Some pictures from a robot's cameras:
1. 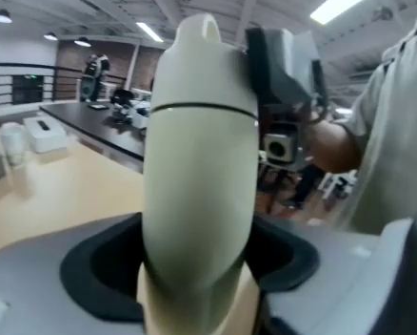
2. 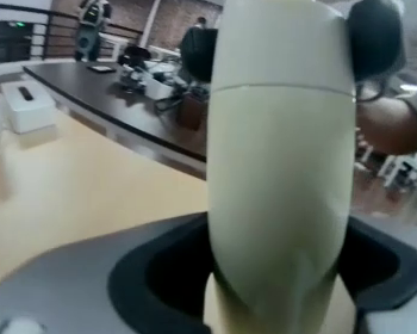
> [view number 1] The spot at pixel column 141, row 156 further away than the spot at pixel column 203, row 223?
Yes
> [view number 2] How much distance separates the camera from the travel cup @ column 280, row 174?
About 2.6in
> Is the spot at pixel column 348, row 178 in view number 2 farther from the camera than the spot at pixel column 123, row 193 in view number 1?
No
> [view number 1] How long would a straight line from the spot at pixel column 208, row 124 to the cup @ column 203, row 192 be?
About 1.4in
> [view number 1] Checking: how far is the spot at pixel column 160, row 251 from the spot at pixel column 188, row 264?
About 0.8in
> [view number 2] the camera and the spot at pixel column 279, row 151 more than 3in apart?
No
